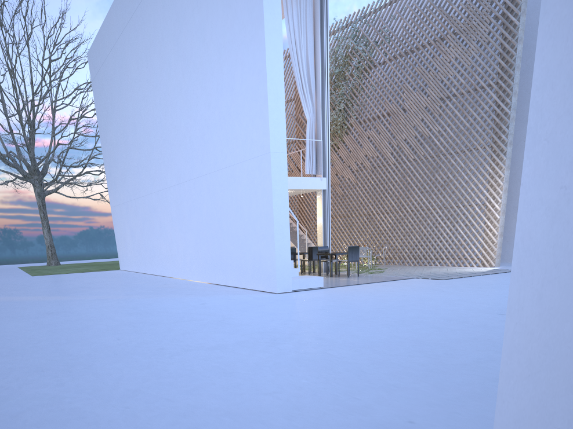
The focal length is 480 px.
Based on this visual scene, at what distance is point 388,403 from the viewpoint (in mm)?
1627

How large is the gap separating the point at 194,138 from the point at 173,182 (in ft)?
3.69

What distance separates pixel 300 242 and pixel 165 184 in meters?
3.53

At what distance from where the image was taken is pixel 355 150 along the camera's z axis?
32.6 ft

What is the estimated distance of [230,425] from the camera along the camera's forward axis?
147 cm

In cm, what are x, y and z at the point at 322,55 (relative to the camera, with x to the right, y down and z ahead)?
(51, -206, 810)

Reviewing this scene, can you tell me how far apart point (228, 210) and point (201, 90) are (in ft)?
4.84

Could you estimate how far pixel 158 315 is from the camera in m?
4.11

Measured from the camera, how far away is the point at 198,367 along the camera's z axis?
227cm

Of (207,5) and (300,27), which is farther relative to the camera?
(300,27)

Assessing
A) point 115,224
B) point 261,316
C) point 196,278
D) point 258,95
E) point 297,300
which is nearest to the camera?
point 261,316

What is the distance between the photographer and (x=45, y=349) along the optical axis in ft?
9.34

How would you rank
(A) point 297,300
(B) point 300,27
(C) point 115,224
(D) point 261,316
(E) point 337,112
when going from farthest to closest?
1. (C) point 115,224
2. (E) point 337,112
3. (B) point 300,27
4. (A) point 297,300
5. (D) point 261,316

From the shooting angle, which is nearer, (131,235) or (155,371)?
(155,371)

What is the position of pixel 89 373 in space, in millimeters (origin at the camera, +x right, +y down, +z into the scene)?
(-970, 732, 2234)

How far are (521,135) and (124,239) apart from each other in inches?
308

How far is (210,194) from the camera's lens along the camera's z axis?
6748 mm

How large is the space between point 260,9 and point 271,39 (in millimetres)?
256

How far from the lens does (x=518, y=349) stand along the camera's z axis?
2.19 ft

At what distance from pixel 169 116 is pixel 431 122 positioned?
158 inches

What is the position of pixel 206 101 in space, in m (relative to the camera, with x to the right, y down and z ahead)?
(-0.96, -1.25, 6.66)

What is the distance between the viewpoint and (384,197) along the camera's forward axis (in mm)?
9324

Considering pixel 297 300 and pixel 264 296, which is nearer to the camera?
pixel 297 300
